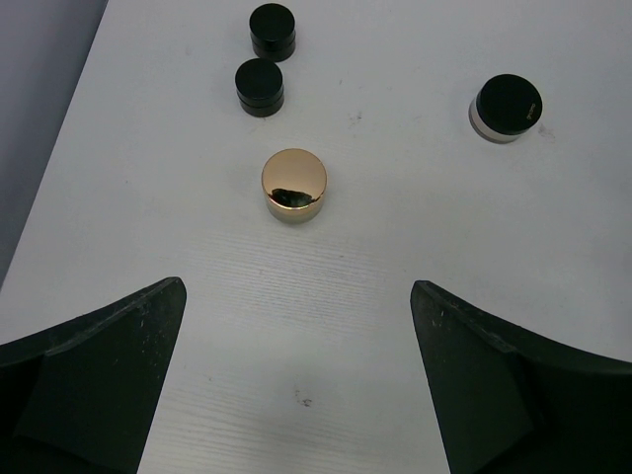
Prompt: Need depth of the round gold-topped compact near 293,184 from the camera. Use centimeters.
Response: 31.9 cm

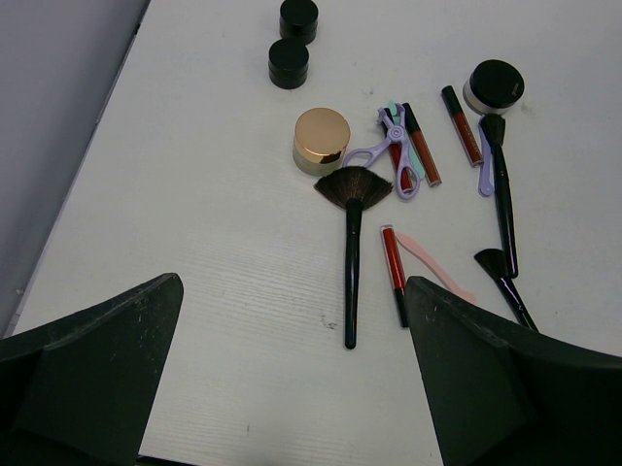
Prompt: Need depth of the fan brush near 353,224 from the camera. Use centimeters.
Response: 38.3 cm

